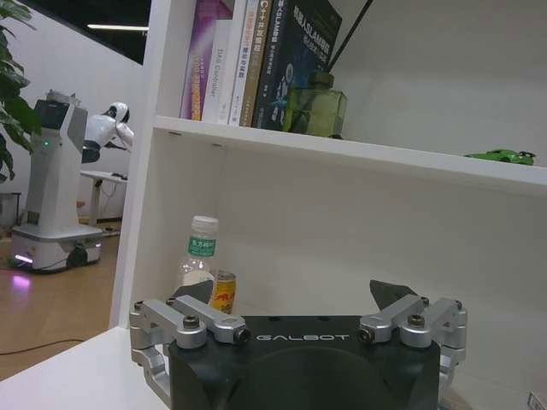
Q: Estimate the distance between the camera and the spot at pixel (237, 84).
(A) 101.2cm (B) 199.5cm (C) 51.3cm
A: C
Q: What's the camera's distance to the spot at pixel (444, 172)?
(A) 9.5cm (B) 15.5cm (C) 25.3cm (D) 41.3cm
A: D
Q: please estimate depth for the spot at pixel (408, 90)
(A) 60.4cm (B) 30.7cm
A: A
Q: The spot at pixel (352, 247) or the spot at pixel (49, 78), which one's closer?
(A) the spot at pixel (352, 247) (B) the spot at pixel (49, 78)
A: A
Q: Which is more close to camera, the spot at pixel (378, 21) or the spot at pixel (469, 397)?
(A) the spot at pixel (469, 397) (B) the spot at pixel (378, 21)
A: A
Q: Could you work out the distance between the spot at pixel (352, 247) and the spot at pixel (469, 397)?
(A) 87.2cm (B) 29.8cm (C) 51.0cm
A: B
